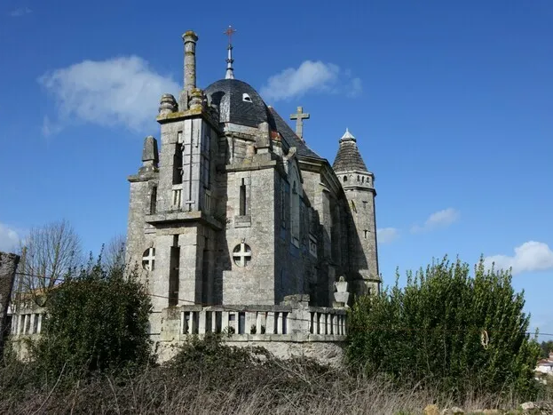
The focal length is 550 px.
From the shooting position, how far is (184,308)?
1292cm

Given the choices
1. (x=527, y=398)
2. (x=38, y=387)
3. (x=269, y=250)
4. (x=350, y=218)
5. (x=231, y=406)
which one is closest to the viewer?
(x=231, y=406)

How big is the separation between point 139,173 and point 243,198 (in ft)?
12.9

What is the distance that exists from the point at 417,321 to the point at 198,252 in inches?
250

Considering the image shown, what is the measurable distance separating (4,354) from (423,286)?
10.6 metres

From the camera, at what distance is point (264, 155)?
57.2 ft

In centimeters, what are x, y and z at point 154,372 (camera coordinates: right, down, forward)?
(-241, 327, 1091)

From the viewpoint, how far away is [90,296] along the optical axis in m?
12.1

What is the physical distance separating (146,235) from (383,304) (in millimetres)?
8000

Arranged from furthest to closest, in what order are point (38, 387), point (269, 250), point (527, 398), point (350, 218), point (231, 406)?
point (350, 218)
point (269, 250)
point (527, 398)
point (38, 387)
point (231, 406)

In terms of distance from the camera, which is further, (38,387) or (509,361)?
(509,361)

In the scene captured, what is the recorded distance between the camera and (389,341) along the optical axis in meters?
14.0

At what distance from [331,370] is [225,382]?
300 centimetres

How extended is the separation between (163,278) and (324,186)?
10369 mm

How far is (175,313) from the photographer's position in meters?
13.0

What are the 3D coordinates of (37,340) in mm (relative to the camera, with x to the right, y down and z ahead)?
(-5430, 3027, 12535)

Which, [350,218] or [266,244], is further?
[350,218]

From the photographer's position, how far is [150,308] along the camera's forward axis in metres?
14.1

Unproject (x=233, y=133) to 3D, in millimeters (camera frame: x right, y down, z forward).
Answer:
(-1443, -2496, 18671)

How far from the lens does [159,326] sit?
46.4ft

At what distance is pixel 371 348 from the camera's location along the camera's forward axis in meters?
14.0

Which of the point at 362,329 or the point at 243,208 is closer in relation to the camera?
the point at 362,329

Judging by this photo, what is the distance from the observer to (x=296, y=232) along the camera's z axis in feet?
64.2
